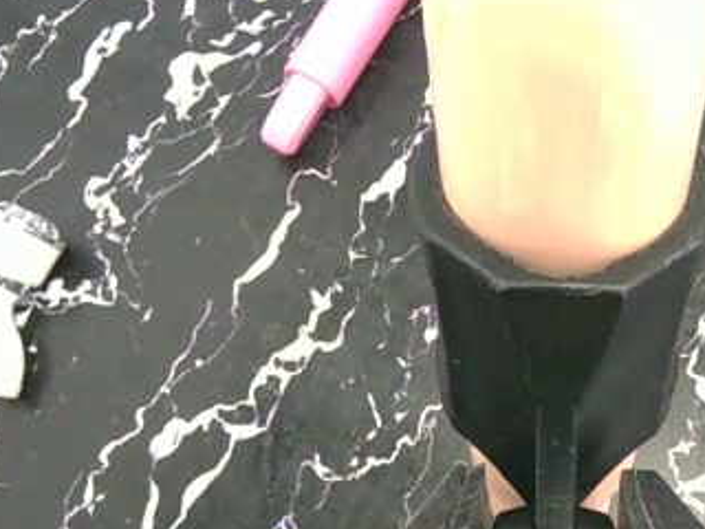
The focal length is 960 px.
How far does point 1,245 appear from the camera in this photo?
0.492 m

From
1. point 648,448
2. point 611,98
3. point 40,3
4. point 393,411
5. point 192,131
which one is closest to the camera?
point 611,98

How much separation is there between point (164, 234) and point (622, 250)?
0.421 metres

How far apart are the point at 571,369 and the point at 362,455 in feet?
1.106

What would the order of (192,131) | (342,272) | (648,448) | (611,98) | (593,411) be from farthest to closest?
1. (192,131)
2. (342,272)
3. (648,448)
4. (593,411)
5. (611,98)

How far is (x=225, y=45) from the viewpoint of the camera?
55.0 centimetres

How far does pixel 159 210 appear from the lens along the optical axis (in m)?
0.519

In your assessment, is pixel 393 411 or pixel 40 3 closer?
pixel 393 411

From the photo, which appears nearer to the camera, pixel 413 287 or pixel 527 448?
pixel 527 448

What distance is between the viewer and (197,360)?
482 mm

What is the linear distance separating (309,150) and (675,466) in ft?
0.801

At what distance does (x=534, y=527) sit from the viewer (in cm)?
12.8

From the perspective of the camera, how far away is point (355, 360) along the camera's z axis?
463mm

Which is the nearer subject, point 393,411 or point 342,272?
point 393,411

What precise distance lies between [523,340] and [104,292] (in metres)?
0.416

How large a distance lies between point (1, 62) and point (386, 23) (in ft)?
0.695

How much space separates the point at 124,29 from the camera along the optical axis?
1.863 feet

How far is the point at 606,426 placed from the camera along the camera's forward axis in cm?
12.6

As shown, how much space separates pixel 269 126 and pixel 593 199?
40.4cm

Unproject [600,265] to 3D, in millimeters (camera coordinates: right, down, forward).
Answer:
(29, 0, 112)

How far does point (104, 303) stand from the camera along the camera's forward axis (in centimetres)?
50.5

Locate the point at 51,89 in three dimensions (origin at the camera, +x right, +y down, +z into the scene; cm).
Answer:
(-15.3, -9.0, 56.2)

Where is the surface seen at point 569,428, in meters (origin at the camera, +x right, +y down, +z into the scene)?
(0.028, 0.021, 0.122)
